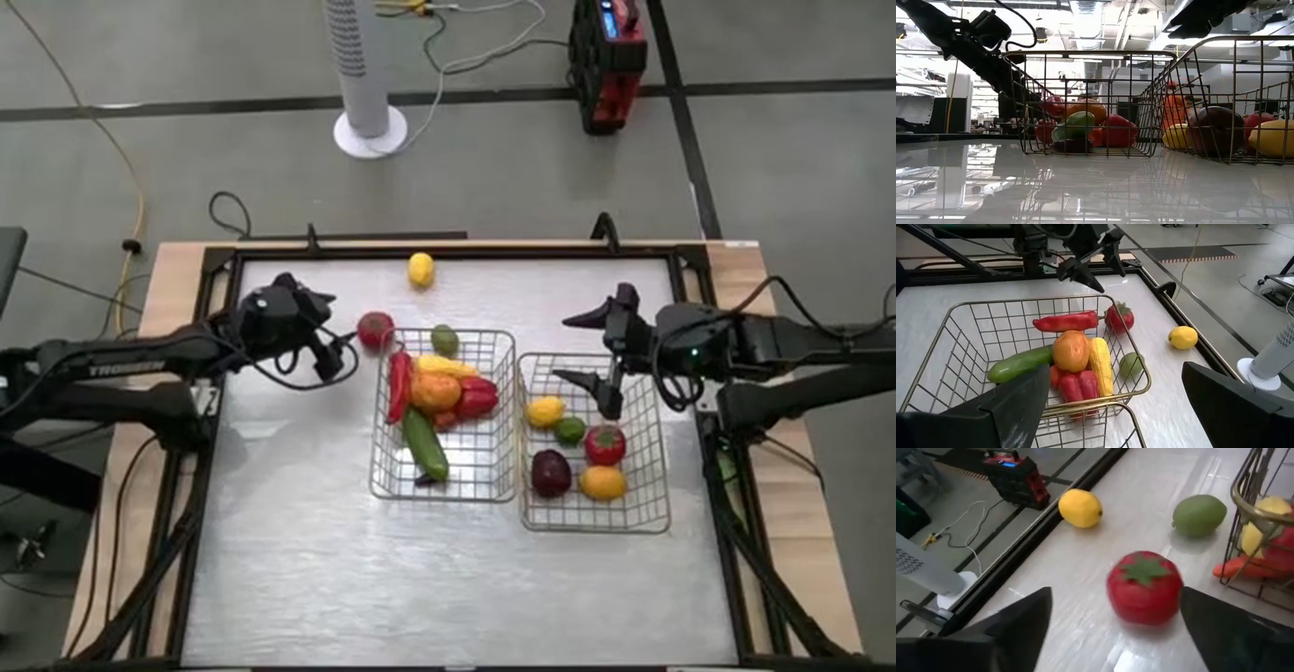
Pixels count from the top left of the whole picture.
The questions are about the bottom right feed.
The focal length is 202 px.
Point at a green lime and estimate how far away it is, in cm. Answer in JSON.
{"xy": [1199, 513], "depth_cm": 22.7}
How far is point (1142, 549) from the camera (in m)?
0.260
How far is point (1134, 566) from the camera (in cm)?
16.7
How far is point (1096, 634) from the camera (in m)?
0.209
